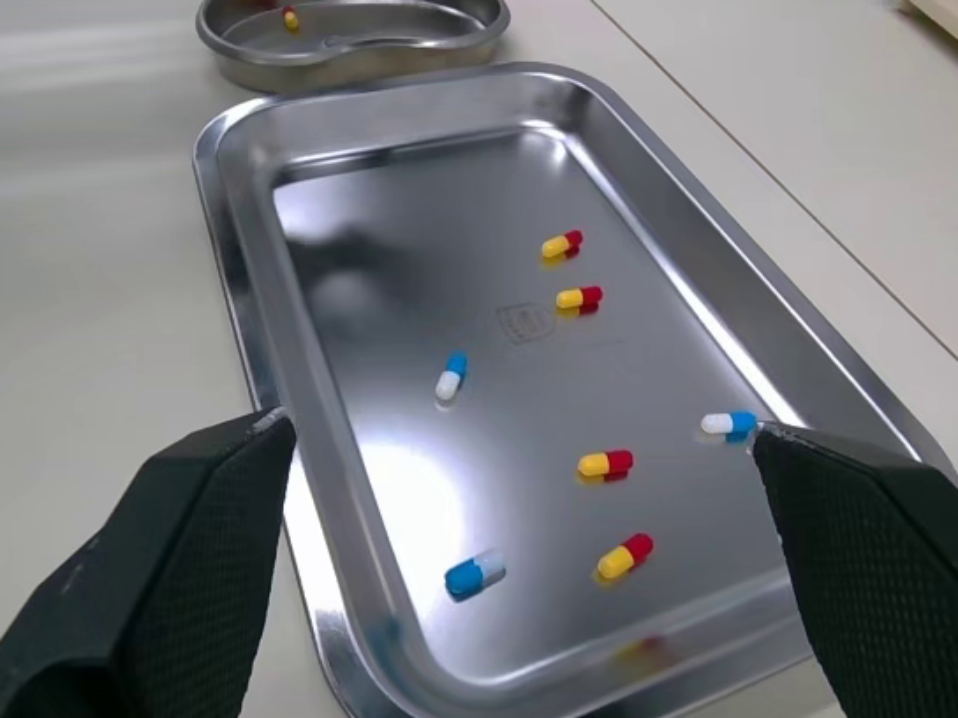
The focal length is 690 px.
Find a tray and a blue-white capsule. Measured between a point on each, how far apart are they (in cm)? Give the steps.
Tray: pixel (381, 217), depth ≈ 31.2 cm
Blue-white capsule: pixel (729, 421), depth ≈ 25.1 cm
Gap across the image ≈ 16.3 cm
Depth gap = 31.2 - 25.1 = 6.1 cm
Straight-line distance = √(gap across the image² + depth gap²) = √(16.3² + 6.1²) = 17.4 cm
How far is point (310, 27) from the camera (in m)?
0.41
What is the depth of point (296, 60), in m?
0.35
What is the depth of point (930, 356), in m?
0.28
